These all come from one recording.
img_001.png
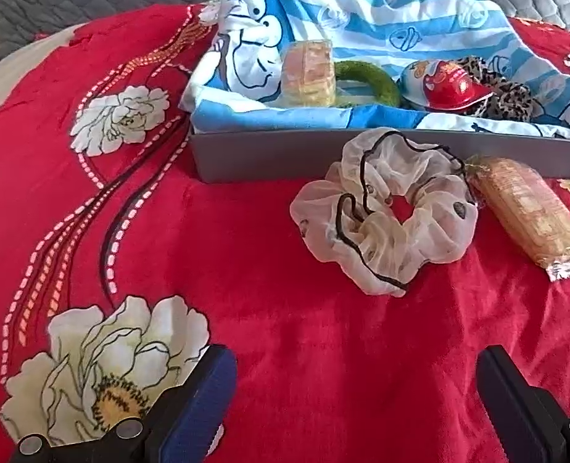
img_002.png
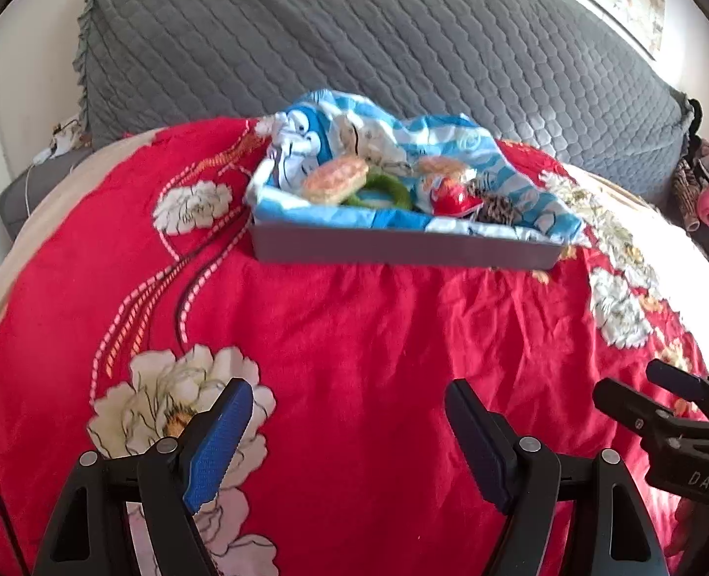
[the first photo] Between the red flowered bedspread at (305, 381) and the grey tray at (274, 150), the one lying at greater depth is the grey tray.
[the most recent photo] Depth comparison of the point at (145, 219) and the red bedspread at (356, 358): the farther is the point at (145, 219).
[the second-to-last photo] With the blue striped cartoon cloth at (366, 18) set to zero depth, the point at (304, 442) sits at -8 in.
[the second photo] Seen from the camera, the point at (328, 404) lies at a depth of 7 in.
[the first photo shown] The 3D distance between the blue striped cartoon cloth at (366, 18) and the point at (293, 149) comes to 9 in.
